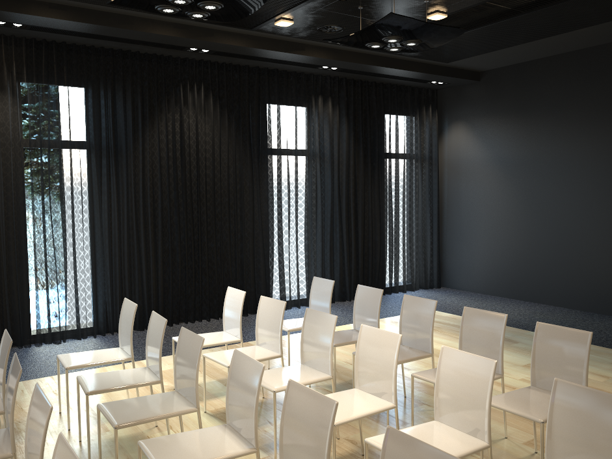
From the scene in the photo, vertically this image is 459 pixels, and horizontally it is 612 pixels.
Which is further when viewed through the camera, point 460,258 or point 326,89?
point 460,258

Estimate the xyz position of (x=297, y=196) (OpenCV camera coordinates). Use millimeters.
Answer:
(-122, -477, 8384)

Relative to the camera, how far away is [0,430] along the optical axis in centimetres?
312

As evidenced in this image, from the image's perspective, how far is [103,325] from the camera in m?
6.96

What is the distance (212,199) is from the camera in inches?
302

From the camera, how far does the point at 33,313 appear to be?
656cm

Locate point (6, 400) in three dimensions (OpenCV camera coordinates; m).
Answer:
(-1.61, 0.92, 3.13)

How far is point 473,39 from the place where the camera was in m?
7.41

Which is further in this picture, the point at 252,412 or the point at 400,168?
the point at 400,168

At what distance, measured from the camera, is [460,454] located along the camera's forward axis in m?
2.74

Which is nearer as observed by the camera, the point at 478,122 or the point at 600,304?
the point at 600,304

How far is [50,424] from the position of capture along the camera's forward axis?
4.37 metres

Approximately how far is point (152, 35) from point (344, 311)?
446cm

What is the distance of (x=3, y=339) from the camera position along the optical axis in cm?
368

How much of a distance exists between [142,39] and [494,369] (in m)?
5.57

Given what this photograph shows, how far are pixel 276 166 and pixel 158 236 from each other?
195 cm

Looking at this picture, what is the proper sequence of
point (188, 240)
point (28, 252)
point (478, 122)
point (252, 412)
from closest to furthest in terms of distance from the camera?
point (252, 412) → point (28, 252) → point (188, 240) → point (478, 122)

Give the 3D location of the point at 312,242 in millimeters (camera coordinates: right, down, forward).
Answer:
(98, 199, 8606)

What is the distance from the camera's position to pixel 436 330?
7116 mm

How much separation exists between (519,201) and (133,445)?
6.94 m

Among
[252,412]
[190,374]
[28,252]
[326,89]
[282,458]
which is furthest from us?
[326,89]

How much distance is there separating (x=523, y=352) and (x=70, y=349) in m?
4.96

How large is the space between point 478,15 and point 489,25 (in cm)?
37
